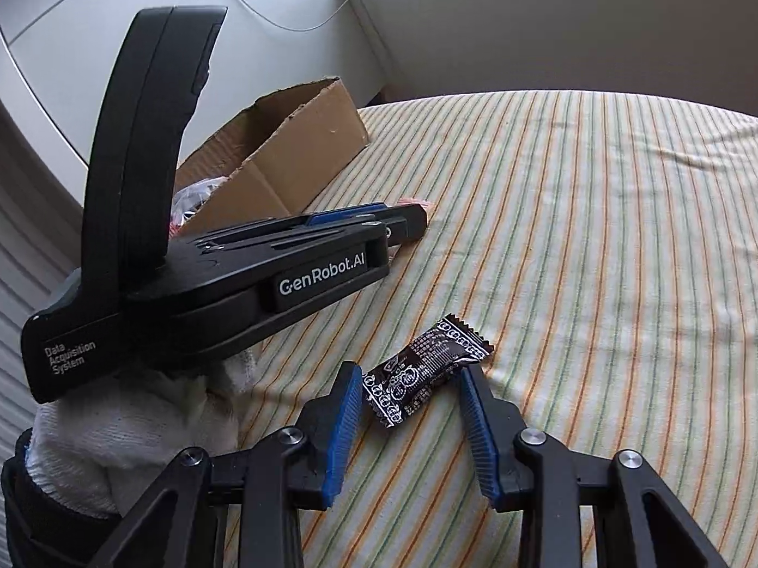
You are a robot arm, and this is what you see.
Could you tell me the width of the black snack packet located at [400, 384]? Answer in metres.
Maybe 0.020 m.
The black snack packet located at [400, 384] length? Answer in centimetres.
Around 4.9 cm long.
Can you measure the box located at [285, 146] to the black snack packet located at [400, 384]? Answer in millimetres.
171 mm or so.
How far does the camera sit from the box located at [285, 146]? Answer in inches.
7.9 in or so.
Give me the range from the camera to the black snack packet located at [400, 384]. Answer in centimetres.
The depth is 12.3 cm.
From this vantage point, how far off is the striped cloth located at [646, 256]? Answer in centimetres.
12.6 cm, roughly.
